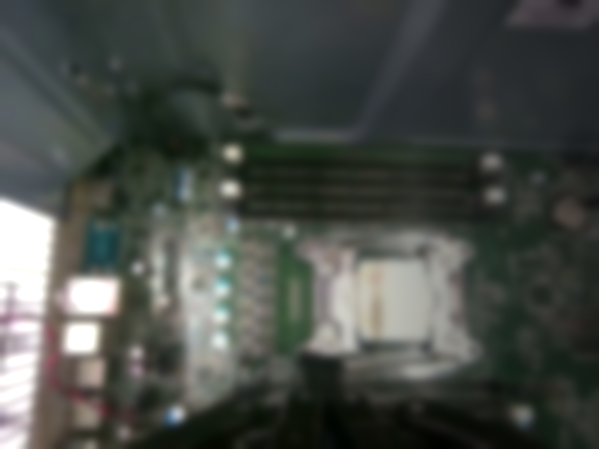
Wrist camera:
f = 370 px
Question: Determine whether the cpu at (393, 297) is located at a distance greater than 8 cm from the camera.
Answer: yes

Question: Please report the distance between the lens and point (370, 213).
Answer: 21.9 cm

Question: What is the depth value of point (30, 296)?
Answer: 15.2 cm

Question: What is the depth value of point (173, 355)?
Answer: 19.7 cm

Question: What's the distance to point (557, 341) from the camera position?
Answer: 21.5 cm

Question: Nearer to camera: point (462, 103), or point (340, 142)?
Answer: point (462, 103)

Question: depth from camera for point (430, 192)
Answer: 22.5 cm

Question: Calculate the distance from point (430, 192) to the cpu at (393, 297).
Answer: 7.0 cm

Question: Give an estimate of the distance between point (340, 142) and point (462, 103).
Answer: 7.2 cm

